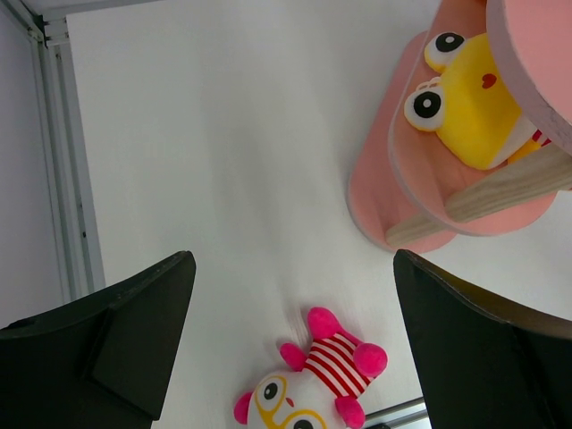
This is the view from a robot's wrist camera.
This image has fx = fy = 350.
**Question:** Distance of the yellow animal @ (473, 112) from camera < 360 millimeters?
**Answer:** Yes.

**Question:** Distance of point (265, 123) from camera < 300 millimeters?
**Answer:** No.

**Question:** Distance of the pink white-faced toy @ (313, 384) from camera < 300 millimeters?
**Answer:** No.

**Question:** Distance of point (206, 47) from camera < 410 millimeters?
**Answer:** No.

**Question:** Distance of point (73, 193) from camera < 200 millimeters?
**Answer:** No.

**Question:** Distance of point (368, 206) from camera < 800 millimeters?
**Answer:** Yes.

